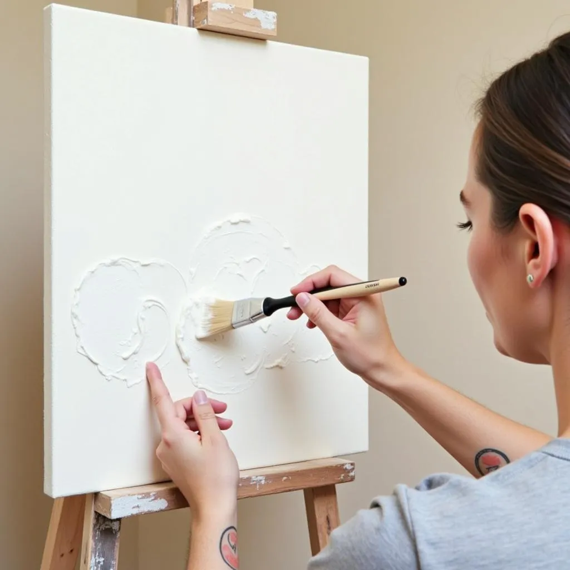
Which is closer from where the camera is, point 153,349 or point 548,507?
point 548,507

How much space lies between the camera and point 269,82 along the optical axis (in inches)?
43.5

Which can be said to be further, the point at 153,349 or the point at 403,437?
the point at 403,437

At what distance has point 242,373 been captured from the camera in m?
1.09

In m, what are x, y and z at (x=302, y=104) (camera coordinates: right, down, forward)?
(0.03, -0.28, 1.14)

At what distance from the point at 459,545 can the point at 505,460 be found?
43 cm

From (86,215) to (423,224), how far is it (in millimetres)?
699

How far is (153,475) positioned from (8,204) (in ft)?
2.54

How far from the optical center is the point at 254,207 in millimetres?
1102

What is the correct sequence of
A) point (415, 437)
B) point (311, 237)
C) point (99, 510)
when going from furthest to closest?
1. point (415, 437)
2. point (311, 237)
3. point (99, 510)

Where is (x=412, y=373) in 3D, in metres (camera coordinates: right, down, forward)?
(0.18, 0.13, 1.07)

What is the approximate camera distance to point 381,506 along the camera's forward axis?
0.64 metres

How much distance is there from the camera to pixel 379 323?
3.47 ft

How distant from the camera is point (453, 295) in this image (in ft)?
4.50

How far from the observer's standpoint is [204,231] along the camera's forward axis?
106 cm

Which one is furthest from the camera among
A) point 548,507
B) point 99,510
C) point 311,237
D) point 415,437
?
point 415,437

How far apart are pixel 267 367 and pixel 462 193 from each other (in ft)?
1.43

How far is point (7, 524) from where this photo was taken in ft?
5.00

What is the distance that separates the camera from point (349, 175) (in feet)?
3.92

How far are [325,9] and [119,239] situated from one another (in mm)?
870

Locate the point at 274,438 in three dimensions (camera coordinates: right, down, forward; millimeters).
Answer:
(-15, 229, 1112)

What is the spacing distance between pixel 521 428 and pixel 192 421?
445 mm
